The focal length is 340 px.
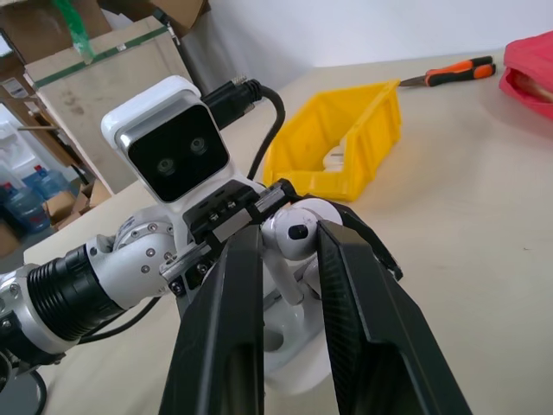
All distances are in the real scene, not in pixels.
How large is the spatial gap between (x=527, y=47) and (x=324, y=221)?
20.29 inches

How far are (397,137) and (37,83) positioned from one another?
3.012ft

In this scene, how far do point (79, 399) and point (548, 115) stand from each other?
588 millimetres

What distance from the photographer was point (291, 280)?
11.4 centimetres

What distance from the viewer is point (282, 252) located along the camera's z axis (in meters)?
0.101

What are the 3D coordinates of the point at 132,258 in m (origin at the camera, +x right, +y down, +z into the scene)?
(-0.087, 0.032, 0.213)

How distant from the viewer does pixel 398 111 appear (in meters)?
0.454

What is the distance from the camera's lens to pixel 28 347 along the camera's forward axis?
214mm

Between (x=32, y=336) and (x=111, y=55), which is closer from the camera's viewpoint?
(x=32, y=336)

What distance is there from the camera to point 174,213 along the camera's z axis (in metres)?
0.181

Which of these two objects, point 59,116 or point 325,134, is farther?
point 59,116

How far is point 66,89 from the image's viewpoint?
3.031 ft

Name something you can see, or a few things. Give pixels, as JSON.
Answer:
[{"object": "open case", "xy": [294, 347]}]

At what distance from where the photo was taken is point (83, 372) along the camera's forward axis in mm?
332

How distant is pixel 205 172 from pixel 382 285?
12.5cm

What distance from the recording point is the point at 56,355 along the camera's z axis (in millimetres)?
229

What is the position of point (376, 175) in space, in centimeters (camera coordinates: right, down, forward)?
(13.7, -4.2, 44.7)

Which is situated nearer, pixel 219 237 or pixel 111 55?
pixel 219 237
